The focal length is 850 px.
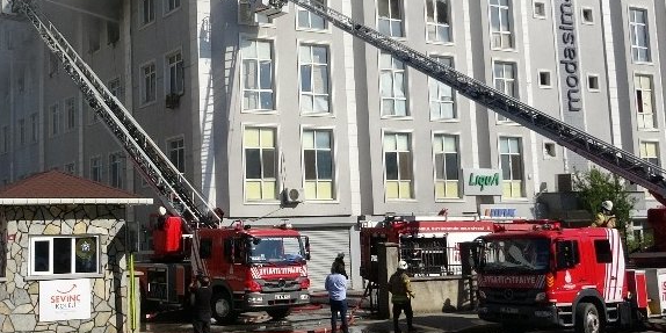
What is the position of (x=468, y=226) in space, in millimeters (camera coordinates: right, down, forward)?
(3798, 1706, 25446)

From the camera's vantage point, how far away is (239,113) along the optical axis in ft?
95.7

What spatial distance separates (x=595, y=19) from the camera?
37.5 m

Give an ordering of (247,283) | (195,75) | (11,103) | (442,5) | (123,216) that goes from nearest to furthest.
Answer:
(123,216)
(247,283)
(195,75)
(442,5)
(11,103)

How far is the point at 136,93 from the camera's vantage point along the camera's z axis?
108ft

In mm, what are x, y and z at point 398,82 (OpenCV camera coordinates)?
(2427, -3168, 32858)

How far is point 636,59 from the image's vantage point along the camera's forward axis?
37.1 metres

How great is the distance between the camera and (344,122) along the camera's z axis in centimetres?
3142

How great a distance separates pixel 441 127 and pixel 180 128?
33.3 feet

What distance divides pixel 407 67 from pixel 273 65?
5782mm

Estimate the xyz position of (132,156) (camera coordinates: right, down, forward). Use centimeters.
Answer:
(-651, -32, 2733)

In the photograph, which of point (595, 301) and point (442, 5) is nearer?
point (595, 301)

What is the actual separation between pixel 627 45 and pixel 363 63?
11.9m

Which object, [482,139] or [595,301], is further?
[482,139]

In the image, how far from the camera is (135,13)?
32.9 meters

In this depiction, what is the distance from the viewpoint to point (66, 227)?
642 inches

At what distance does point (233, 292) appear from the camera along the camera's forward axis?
68.9 ft

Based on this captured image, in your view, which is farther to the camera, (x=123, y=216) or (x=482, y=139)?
(x=482, y=139)

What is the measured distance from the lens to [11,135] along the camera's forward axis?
44.9 metres

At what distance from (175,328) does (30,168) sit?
82.2 feet

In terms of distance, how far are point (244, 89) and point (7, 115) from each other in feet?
72.0

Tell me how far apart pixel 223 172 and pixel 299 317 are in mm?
7036

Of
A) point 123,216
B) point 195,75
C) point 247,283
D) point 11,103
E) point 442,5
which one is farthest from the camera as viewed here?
point 11,103
